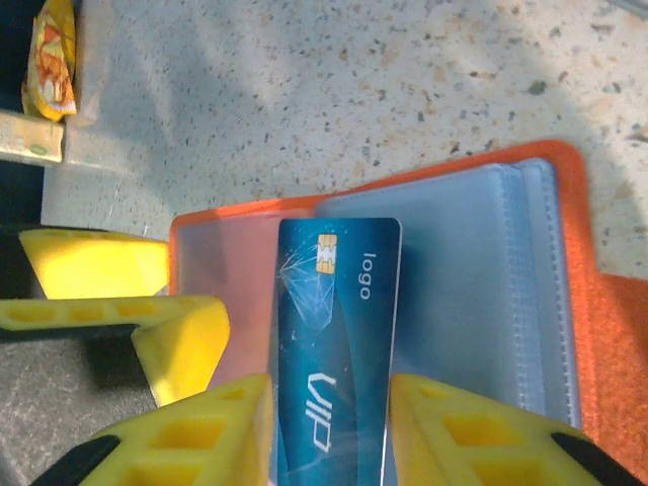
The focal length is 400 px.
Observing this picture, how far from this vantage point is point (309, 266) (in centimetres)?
11.1

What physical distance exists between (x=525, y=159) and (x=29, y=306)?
12.6cm

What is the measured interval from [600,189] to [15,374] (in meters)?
0.127

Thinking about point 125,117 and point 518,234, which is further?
point 125,117

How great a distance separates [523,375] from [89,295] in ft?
0.562

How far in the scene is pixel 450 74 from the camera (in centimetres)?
10.8

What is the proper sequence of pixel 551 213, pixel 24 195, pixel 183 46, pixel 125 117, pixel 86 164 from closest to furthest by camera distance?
1. pixel 551 213
2. pixel 183 46
3. pixel 125 117
4. pixel 86 164
5. pixel 24 195

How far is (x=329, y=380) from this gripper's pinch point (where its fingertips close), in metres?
0.011

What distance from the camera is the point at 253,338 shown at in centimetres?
14.8

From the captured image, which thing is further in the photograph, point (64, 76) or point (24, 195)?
point (24, 195)

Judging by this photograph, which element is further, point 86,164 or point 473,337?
point 86,164

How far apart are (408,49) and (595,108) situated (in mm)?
56

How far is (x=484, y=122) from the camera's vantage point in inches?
3.95

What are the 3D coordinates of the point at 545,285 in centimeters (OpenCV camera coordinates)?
(4.7, 0.8, 8.5)

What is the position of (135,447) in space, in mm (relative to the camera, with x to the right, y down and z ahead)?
(-30, 31, 61)

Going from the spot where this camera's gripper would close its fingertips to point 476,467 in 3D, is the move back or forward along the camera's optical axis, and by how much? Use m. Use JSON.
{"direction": "back", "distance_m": 0.036}

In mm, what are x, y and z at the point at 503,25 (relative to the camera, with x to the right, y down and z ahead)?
(44, -55, 98)

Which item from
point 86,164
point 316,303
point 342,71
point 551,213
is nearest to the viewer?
point 551,213

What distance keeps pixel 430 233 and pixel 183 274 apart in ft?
0.412

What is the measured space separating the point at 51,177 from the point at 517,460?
21.31 inches

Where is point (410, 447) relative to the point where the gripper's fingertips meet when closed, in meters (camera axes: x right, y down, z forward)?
(0.015, 0.003, -0.019)

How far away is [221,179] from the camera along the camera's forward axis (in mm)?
189

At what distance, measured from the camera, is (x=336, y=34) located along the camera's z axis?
0.139 meters

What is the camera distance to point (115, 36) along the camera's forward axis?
31.3 cm

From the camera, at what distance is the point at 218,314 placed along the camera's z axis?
12.3cm

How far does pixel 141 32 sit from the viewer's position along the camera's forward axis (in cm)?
27.4

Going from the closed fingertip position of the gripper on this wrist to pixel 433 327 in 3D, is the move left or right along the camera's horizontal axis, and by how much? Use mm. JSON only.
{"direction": "right", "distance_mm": 25}
